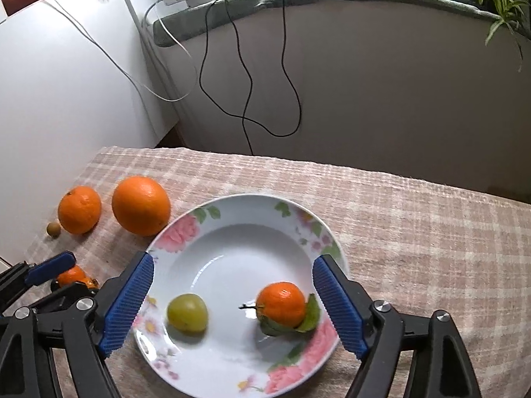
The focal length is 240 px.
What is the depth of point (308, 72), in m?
0.44
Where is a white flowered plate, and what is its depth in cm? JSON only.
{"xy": [237, 244], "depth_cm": 22.0}
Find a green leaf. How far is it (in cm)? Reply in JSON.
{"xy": [312, 310], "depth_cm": 14.3}
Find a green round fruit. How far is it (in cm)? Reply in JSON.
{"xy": [187, 312], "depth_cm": 16.4}
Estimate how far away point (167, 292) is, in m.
0.20
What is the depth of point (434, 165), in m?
0.43
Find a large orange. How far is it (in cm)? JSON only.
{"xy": [140, 202], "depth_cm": 23.3}
